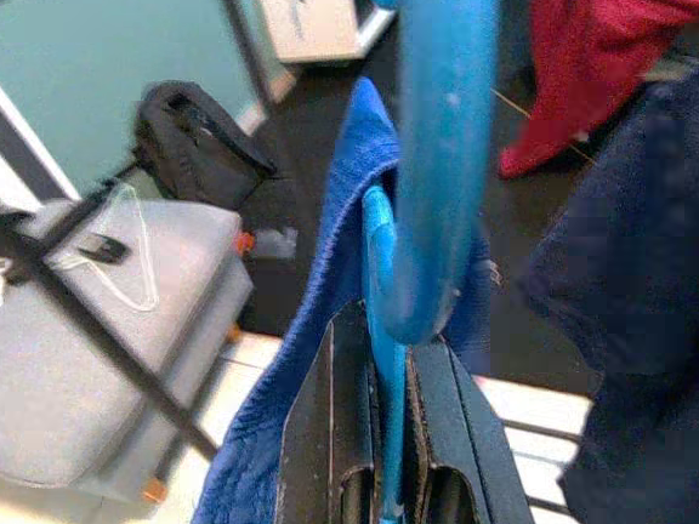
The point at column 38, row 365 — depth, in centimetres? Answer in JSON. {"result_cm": 75.9}
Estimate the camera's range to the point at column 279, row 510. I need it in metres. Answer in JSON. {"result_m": 0.067}
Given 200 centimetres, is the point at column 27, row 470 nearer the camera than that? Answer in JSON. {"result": true}
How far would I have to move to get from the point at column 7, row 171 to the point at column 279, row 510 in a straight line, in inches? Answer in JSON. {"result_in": 50.3}
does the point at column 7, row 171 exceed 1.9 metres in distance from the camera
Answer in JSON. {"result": false}
